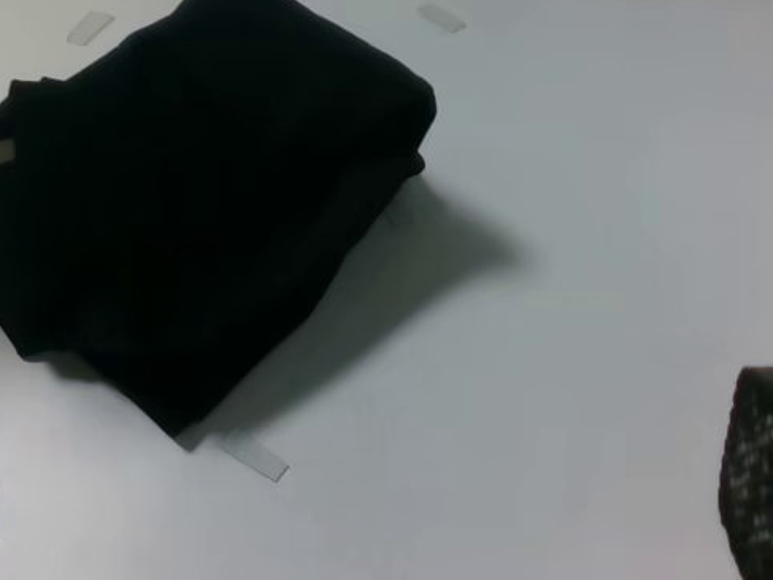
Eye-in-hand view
> how wide would u say the cloth at pixel [188, 191] is
(in cm)
approx. 21 cm
